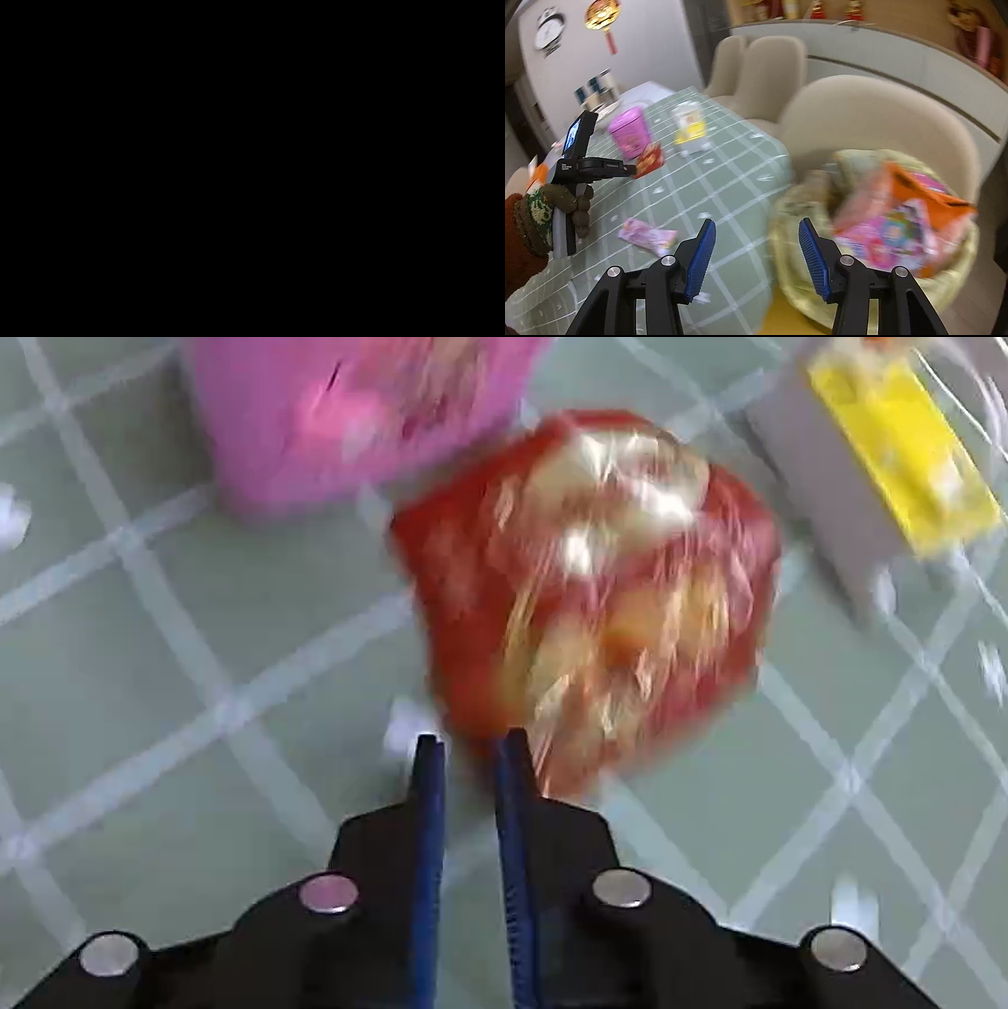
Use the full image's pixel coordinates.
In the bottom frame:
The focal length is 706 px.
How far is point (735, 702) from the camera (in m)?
0.15
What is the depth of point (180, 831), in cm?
11.3
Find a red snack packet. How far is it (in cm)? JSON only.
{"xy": [591, 594], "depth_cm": 12.8}
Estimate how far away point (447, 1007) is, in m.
0.11
